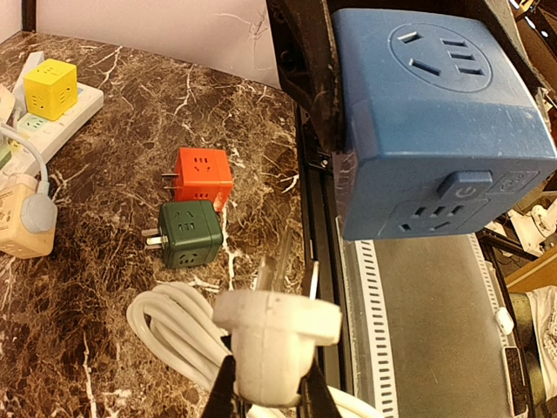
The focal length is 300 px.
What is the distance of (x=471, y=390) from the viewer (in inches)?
13.86

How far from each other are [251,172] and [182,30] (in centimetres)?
42.3

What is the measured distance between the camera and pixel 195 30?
590 mm

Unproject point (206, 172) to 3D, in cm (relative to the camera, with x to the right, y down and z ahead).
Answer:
(-7.4, -4.3, 33.5)

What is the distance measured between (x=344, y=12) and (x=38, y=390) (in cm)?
34.4

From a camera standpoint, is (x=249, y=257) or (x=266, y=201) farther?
(x=266, y=201)

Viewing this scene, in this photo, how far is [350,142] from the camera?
68 millimetres

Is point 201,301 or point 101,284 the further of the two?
point 101,284

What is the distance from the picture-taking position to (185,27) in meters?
0.582

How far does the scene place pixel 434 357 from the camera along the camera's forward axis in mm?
367

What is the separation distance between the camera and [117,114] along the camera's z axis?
0.415 meters

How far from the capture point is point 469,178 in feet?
0.194

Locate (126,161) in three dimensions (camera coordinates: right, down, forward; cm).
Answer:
(-19.7, -6.6, 37.1)

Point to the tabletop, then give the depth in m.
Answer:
(104, 218), 0.314 m

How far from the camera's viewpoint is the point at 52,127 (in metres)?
0.316

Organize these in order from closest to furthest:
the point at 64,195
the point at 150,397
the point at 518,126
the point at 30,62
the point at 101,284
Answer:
the point at 518,126, the point at 150,397, the point at 101,284, the point at 64,195, the point at 30,62

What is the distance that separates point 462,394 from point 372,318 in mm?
223

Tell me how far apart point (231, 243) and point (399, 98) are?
31.9cm

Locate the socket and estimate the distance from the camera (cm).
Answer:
[435, 122], 5.8 cm
